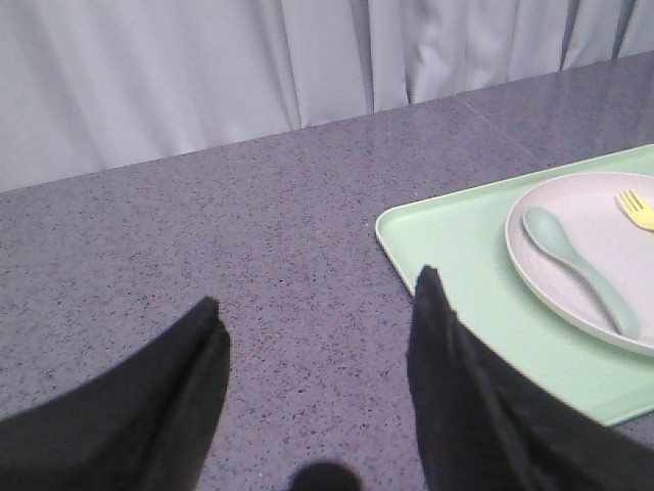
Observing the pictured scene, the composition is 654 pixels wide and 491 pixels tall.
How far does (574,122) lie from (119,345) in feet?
1.96

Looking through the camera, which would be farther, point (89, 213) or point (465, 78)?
point (465, 78)

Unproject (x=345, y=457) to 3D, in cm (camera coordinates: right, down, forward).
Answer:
(1.2, 15.6, 33.5)

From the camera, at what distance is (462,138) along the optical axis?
64.7cm

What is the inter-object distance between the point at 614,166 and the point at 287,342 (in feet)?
1.38

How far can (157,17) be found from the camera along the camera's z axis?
0.56 metres

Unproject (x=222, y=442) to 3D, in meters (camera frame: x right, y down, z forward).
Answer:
(-0.073, 0.152, 0.350)

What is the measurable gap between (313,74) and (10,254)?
1.332ft

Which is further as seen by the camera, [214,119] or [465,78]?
[465,78]

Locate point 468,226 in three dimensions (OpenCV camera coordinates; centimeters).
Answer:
(14.1, 0.4, 50.4)

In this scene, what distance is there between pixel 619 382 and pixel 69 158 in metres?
0.62

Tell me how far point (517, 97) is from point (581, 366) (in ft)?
1.50

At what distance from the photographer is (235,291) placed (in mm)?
462

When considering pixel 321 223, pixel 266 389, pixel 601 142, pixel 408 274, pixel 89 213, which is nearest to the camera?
pixel 266 389

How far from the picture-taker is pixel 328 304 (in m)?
0.44

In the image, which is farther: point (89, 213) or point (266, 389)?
point (89, 213)

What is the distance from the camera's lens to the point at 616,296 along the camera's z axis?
0.41 meters

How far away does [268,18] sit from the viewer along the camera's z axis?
60.2cm

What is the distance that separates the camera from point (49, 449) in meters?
0.06

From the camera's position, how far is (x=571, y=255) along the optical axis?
44.6 cm

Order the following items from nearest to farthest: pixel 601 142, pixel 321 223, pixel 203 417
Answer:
pixel 203 417, pixel 321 223, pixel 601 142

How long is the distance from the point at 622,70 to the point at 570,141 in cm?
24.6

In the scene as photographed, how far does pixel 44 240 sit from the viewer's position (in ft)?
1.77
